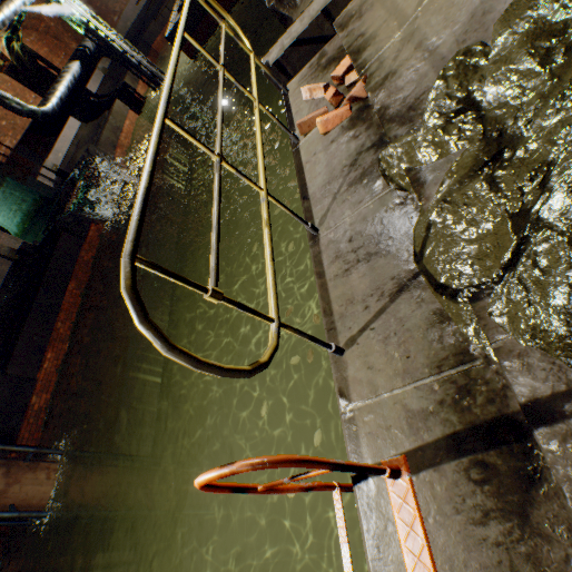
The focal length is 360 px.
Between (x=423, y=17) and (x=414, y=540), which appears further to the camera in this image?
(x=423, y=17)

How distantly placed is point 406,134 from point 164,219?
15.6 meters

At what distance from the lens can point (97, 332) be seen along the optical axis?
11.4 metres

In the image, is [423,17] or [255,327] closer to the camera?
[423,17]

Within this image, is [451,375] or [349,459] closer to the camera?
[451,375]

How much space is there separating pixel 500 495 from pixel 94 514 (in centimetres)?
858

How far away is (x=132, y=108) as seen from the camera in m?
18.3

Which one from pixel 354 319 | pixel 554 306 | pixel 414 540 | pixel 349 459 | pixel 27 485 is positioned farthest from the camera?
pixel 27 485

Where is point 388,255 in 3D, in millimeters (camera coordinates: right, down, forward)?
(619, -187, 2125)

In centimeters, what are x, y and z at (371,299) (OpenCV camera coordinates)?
(50, 8, 209)

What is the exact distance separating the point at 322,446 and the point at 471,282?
7.56 metres

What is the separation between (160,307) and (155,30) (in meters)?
19.1

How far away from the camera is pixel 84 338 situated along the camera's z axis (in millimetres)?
10985

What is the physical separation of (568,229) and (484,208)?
466 mm

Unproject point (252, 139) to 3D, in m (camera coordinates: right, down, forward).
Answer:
(-1.58, -6.87, 16.53)

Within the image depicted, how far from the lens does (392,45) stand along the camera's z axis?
273 cm

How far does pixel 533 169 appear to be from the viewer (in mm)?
1478

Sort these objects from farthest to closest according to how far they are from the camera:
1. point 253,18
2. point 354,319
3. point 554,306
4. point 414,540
point 253,18
point 354,319
point 414,540
point 554,306

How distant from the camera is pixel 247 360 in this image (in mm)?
10990

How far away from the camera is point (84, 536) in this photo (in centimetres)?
879

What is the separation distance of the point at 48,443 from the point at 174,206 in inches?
436

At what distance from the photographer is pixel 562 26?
60.1 inches

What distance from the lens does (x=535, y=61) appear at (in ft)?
5.28
